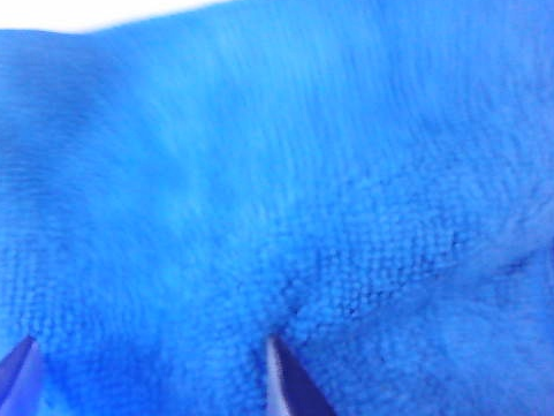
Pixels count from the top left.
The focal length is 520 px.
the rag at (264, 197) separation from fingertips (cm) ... 4.2
